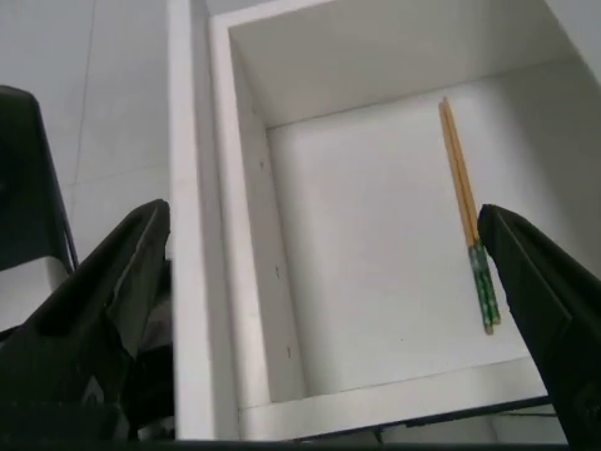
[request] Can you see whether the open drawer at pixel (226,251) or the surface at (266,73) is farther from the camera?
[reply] the surface at (266,73)
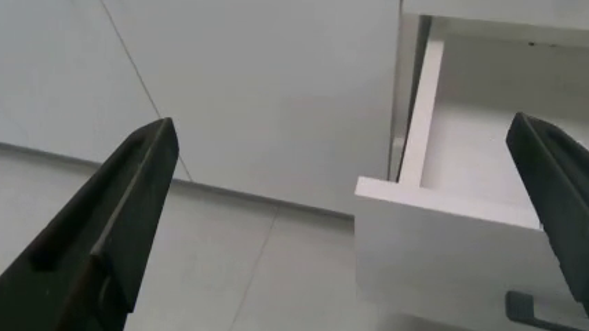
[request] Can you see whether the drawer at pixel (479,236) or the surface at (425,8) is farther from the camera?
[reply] the surface at (425,8)
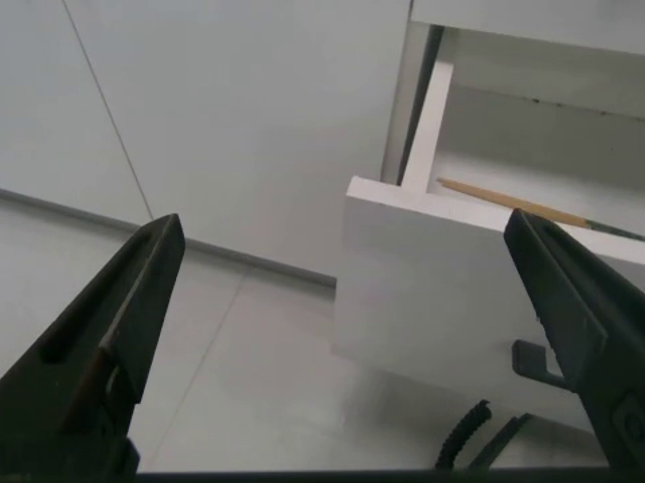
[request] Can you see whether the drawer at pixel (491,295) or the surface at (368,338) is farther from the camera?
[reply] the surface at (368,338)
